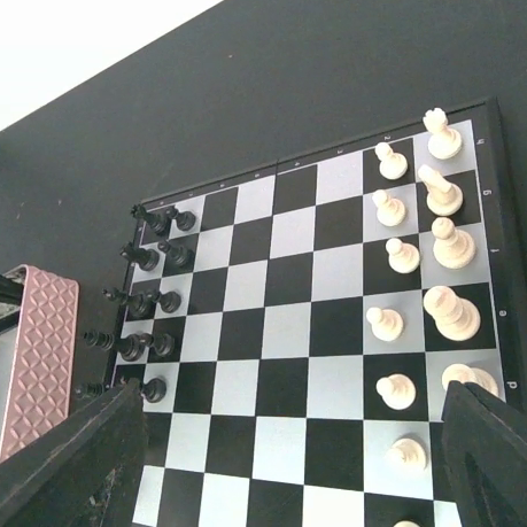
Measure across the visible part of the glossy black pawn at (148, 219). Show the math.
Real span: about 3.0 cm
Edge pixels: (130, 210), (166, 228)
Span in pixels = sqrt((166 - 130)^2 + (228 - 210)^2) = 40 px
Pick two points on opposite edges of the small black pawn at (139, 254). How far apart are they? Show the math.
Real span: about 2.7 cm
Edge pixels: (125, 245), (156, 265)
Span in pixels = sqrt((156 - 125)^2 + (265 - 245)^2) = 37 px
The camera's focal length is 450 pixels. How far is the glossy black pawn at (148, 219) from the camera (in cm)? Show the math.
Distance from the camera = focal length * real span / span in pixels = 450 * 3.0 / 40 = 33.8 cm
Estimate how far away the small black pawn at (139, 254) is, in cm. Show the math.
Distance from the camera = focal length * real span / span in pixels = 450 * 2.7 / 37 = 32.8 cm
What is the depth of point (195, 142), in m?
0.40
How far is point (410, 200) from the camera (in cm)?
24.9
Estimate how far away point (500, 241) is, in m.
0.21
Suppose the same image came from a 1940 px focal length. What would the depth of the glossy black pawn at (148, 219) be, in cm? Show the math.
Distance from the camera = focal length * real span / span in pixels = 1940 * 3.0 / 40 = 145.5 cm
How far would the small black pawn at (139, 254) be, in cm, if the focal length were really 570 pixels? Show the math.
Distance from the camera = focal length * real span / span in pixels = 570 * 2.7 / 37 = 41.6 cm
